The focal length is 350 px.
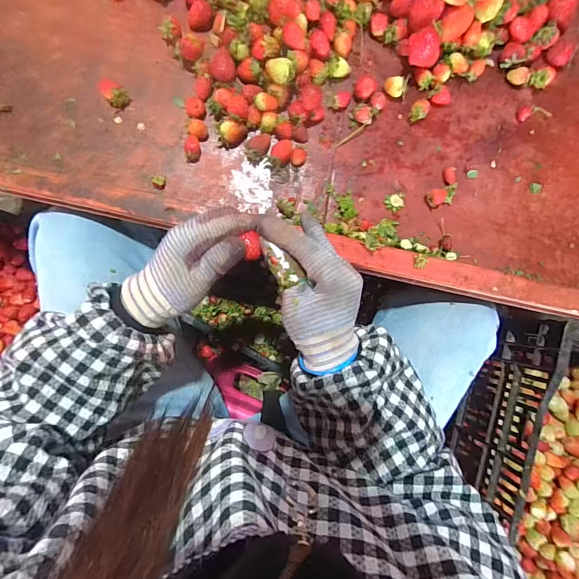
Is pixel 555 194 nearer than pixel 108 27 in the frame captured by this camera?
No

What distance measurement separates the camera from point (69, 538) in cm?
17.9

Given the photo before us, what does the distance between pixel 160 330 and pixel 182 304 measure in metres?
0.073

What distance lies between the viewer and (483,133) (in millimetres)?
449

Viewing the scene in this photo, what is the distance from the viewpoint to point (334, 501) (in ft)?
0.856

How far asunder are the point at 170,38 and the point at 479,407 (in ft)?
2.310

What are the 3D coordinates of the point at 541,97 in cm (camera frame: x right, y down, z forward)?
(33.4, -25.4, 46.0)

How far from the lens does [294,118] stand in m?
0.414

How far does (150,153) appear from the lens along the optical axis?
1.367 feet

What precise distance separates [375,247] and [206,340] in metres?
0.562

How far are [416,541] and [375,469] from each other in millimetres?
76

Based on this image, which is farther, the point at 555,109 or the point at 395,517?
the point at 555,109

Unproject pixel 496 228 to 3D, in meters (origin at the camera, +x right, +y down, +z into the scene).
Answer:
(0.265, -0.079, 0.449)

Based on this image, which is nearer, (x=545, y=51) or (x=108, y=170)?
(x=108, y=170)

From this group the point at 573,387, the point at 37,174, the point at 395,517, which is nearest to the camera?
the point at 395,517

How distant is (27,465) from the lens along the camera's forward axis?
250mm

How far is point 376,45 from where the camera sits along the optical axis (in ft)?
1.446

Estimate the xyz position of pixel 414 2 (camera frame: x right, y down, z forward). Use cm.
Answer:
(14.7, -33.8, 40.4)

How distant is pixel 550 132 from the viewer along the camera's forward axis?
45.8cm

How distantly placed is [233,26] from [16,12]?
0.257 meters

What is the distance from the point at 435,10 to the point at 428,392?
450mm

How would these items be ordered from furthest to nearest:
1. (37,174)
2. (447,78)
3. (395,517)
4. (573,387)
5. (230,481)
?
(573,387) → (447,78) → (37,174) → (395,517) → (230,481)

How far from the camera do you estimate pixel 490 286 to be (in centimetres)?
42.6
